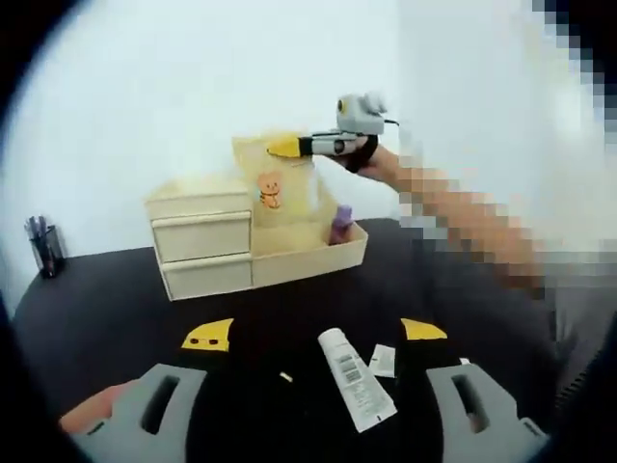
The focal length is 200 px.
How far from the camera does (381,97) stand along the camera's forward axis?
0.245 meters

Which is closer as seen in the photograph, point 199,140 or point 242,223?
point 242,223

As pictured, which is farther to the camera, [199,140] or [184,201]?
[199,140]

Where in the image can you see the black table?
(106, 309)

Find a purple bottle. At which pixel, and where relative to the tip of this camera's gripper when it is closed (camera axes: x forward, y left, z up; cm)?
[340, 224], offset (23.9, -5.3, 6.4)

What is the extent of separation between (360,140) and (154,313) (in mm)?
385

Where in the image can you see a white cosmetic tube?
(355, 378)

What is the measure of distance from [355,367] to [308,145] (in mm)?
284

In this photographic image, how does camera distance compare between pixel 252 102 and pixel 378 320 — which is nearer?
pixel 378 320

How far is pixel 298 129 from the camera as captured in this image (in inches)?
18.22

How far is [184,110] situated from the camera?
12.09 inches

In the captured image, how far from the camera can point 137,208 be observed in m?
0.319

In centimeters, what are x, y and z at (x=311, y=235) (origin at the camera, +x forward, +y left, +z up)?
(38.8, 0.2, -0.7)

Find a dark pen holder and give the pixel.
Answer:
(43, 246)

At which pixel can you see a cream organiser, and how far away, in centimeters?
(202, 241), 22.8 centimeters

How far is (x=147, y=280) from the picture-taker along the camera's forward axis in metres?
0.254

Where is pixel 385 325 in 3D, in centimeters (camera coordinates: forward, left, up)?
(23.7, -9.5, -12.3)

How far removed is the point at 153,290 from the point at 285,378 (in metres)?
0.240

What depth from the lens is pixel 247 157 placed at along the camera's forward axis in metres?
0.294

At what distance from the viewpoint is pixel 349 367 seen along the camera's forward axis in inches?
6.23

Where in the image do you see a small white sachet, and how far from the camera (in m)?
(384,360), 0.181 m

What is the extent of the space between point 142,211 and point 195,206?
26.1 centimetres

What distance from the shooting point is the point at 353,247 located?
1.181ft
